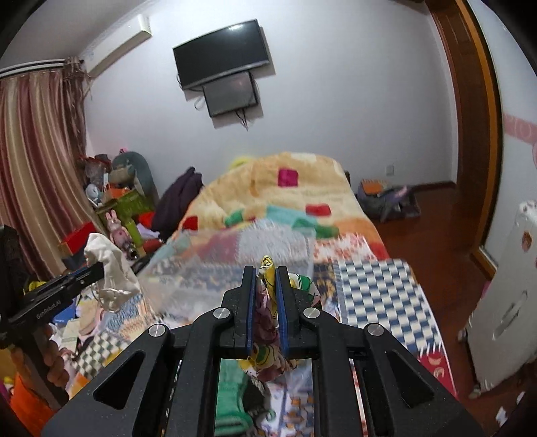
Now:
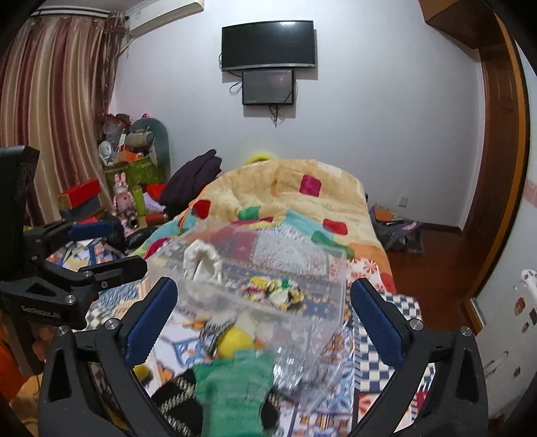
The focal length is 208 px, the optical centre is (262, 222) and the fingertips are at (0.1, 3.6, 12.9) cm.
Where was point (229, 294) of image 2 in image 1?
[216, 294]
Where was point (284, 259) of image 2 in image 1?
[266, 251]
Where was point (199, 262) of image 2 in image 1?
[188, 272]
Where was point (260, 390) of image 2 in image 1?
[236, 373]
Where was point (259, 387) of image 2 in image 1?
[235, 370]
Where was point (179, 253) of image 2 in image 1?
[170, 268]
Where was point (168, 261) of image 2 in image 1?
[161, 277]
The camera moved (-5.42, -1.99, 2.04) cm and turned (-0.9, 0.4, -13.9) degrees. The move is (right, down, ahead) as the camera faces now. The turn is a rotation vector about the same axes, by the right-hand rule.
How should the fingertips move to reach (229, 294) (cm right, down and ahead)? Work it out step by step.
Same point in image 1: (216, 294)
Lens distortion: too large to triangulate
Depth by eye ≈ 21.6 cm
Right of the camera ≈ -3.6 cm
Down from the camera ≈ 7.9 cm
Offset = (right, down, depth) - fingertips = (-3.6, 7.9, 21.6) - (0.1, 3.6, 12.9) = (-3.7, 4.3, 8.7) cm
If I closed now, would that point be between the fingertips? no
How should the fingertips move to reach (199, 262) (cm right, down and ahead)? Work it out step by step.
Same point in image 1: (188, 272)
Lens distortion: too large to triangulate
Depth by eye ≈ 29.8 cm
Right of the camera ≈ -9.5 cm
Down from the camera ≈ 5.8 cm
Offset = (right, down, depth) - fingertips = (-9.5, 5.8, 29.8) - (0.1, 3.6, 12.9) = (-9.6, 2.2, 16.9) cm
If I closed now, would that point be between the fingertips? no
